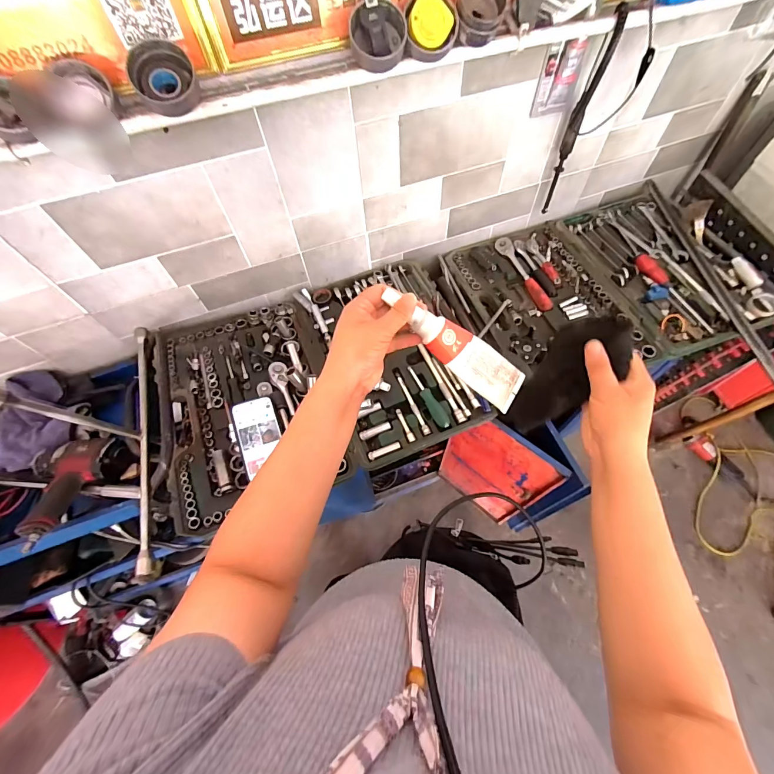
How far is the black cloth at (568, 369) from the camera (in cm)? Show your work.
Opposite edges: (501, 417), (632, 330)
Real size ≈ 18.9 cm
Size in the image = √((632 − 501)² + (417 − 330)²) = 157 px
Focal length ≈ 350 px
Distance from the camera = focal length × real size / size in the image = 350 × 18.9 / 157 = 42.1 cm
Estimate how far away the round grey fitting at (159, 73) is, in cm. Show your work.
Opposite edges: (164, 39), (165, 116)
Real size ≈ 9.8 cm
Size in the image = √((165 − 164)² + (116 − 39)²) = 77 px
Distance from the camera = focal length × real size / size in the image = 350 × 9.8 / 77 = 44.5 cm
